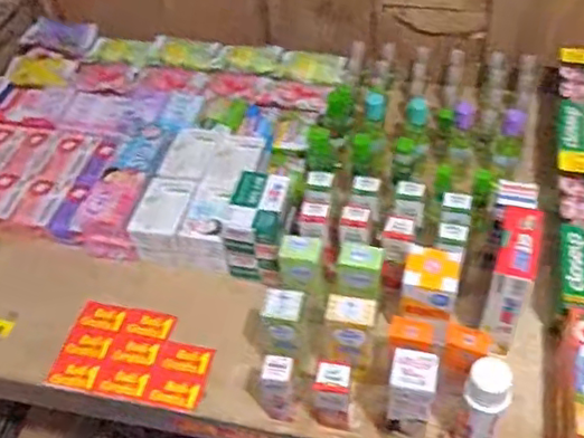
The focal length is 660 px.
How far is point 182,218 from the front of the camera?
0.787m

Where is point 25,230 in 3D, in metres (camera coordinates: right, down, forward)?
(-0.342, 0.016, 0.842)

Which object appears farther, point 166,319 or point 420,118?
point 420,118

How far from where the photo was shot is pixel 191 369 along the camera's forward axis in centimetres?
72.3

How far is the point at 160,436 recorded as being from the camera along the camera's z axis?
3.887 ft

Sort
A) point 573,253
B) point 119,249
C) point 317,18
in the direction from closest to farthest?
point 573,253 → point 119,249 → point 317,18

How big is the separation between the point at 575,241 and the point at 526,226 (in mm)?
106

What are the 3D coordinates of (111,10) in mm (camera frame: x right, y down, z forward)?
(-325, -373, 1192)

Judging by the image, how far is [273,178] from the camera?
2.491 ft

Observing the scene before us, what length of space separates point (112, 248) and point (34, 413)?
2.695 feet

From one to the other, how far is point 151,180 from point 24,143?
9.51 inches

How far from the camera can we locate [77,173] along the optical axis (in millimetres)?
901

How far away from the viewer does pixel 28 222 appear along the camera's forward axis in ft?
2.787

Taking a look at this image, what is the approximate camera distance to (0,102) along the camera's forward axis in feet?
3.325

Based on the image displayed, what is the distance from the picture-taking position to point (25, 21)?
1.080m

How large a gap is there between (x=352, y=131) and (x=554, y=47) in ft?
1.165

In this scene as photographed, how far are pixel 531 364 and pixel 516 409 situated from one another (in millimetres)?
55

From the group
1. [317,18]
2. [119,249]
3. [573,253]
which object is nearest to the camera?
[573,253]

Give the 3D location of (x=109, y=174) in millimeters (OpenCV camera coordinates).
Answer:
(-233, -55, 837)

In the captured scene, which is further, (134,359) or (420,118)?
(420,118)

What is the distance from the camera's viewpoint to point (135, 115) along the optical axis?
0.941 meters

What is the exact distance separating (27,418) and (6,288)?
2.508ft

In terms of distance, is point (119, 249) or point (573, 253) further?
point (119, 249)
